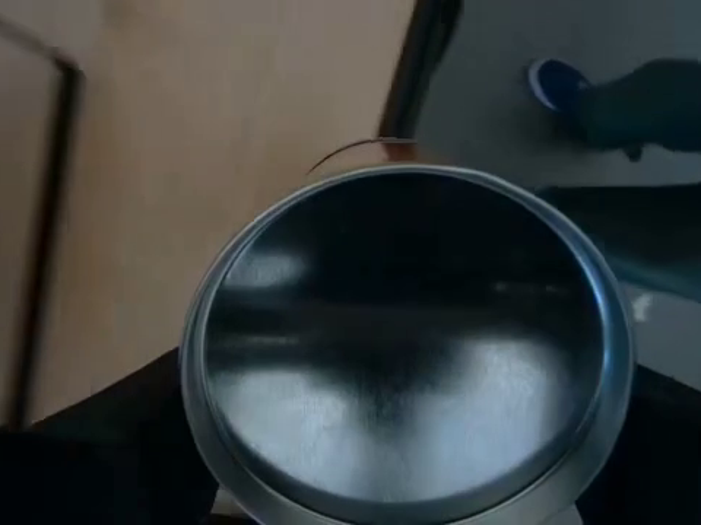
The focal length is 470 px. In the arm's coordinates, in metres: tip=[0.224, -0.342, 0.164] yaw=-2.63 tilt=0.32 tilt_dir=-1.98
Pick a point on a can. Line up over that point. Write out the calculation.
Can: pixel (408, 343)
Where the gripper would land: (394, 348)
Gap right in the picture ≈ -0.008 m (measured in the arm's xy plane; from this camera angle, the point appears right of the landing spot)
Gap up in the picture ≈ 0.011 m
Picture right, in the arm's axes = (cos(yaw), sin(yaw)) = (cos(-2.63), sin(-2.63)) = (-0.872, -0.490)
Picture up, in the arm's axes = (-sin(yaw), cos(yaw)) = (0.490, -0.872)
Move = gap right * picture right + gap up * picture up = -0.008 * (-0.872, -0.490) + 0.011 * (0.490, -0.872) = (0.012, -0.006) m
Goal = tip + move = (0.224, -0.342) + (0.012, -0.006) = (0.236, -0.348) m
Length of the move = sqrt(0.012^2 + (-0.006)^2) = 0.013 m
Lined up to begin with (within 0.02 m)? 0.013 < 0.02, so yes
